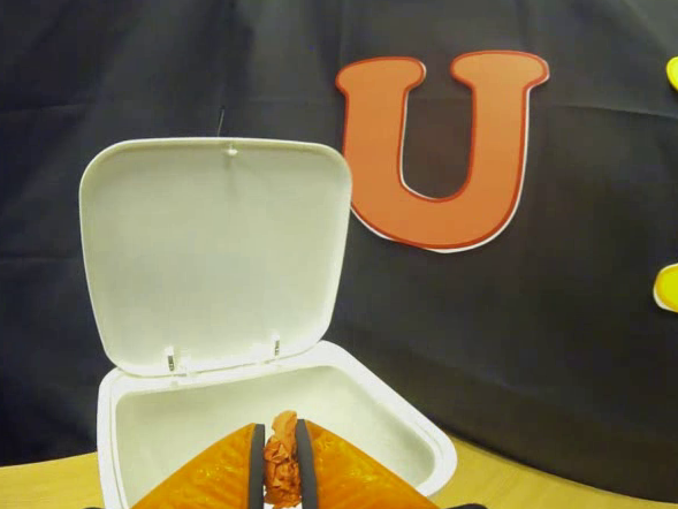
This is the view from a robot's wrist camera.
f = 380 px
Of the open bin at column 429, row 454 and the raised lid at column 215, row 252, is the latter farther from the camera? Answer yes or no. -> Yes.
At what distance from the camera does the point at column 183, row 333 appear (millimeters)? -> 269 millimeters.
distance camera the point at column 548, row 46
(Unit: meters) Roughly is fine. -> 0.31 meters.
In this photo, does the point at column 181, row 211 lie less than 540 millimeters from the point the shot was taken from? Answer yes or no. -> Yes.
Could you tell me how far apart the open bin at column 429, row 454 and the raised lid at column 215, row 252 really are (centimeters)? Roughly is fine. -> 22 centimeters.
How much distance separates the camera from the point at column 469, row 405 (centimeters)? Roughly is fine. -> 47 centimeters.
